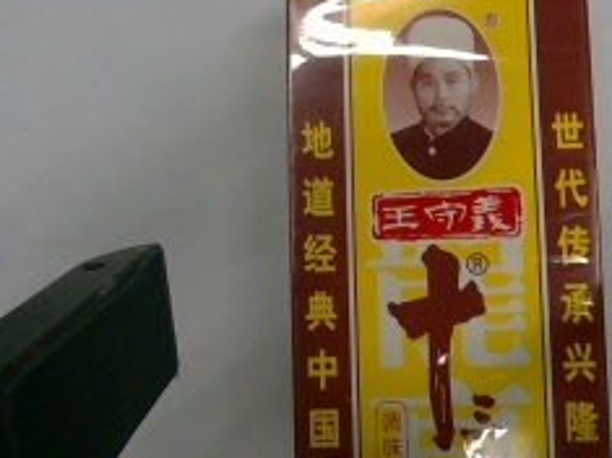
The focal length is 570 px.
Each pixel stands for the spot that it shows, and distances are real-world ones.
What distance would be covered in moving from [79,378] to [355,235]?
5.4 cm

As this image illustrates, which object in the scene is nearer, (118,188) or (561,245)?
(561,245)

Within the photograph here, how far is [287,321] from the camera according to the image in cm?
13.6

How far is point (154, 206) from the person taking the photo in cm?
14.3

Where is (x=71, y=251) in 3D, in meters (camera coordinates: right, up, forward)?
(-0.056, -0.005, 0.147)

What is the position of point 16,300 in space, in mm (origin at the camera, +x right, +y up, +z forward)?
(-69, -17, 149)

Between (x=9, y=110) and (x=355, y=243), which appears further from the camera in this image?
(x=9, y=110)

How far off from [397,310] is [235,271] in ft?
0.156

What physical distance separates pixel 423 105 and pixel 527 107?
0.020 m

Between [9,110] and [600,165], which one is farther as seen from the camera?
[9,110]

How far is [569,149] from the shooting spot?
0.334 feet

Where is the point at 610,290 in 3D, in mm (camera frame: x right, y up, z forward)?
(70, -14, 122)

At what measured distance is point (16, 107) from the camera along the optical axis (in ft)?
0.495

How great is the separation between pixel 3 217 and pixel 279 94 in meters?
0.074

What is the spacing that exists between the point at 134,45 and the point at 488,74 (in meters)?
0.088

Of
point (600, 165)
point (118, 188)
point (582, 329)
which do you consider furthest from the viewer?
point (118, 188)

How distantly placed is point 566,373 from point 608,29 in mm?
82

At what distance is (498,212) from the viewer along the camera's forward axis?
103 millimetres

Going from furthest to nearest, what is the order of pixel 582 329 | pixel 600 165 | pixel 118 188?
pixel 118 188 > pixel 600 165 > pixel 582 329

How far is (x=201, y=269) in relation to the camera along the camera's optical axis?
140mm

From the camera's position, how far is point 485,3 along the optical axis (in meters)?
0.108

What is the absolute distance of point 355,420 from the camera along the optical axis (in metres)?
0.106

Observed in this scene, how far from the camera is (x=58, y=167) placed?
14.8cm
